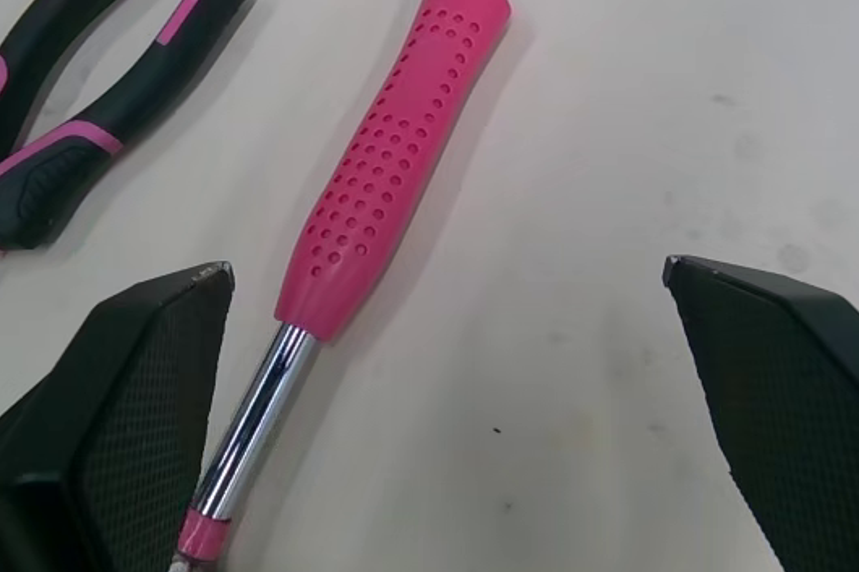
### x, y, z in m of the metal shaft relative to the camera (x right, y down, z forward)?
(-0.026, 0.036, 0.143)

